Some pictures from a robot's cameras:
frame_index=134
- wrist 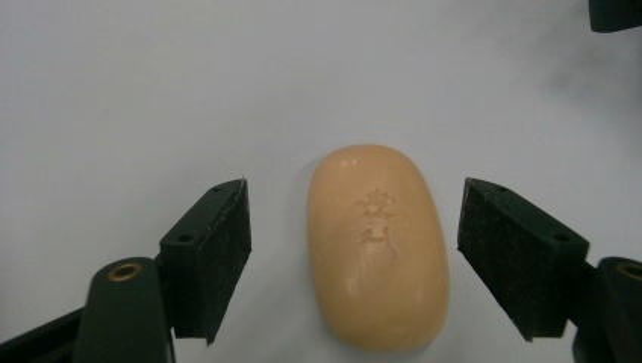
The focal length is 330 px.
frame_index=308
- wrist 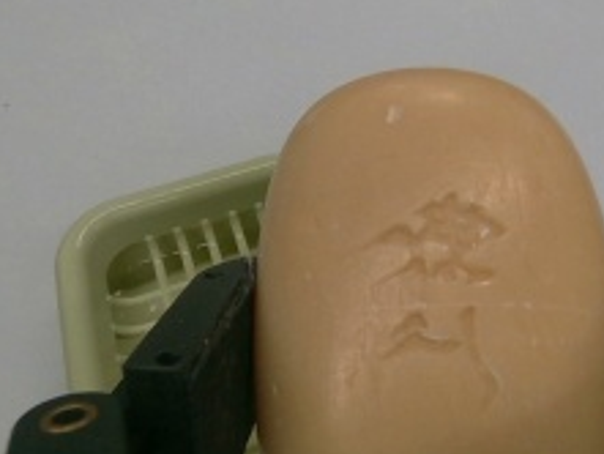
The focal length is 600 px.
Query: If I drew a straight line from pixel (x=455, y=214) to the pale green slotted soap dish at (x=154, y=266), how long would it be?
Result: Approximately 5.1in.
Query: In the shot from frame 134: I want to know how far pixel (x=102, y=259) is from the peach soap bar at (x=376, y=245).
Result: Around 5.0in.
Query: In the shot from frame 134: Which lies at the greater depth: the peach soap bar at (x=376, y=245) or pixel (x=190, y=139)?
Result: Farther: pixel (x=190, y=139)
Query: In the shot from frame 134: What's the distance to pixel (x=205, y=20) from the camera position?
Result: Looks like 9.3in.
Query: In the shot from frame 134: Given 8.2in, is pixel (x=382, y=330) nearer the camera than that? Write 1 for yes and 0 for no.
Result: 1
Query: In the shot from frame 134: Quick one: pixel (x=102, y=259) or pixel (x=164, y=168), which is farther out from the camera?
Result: That's pixel (x=164, y=168).
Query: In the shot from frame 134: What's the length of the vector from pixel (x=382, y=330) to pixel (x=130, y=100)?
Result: approx 7.5in
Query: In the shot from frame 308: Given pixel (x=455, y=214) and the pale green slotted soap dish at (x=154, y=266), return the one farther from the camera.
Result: The pale green slotted soap dish at (x=154, y=266) lies farther out.
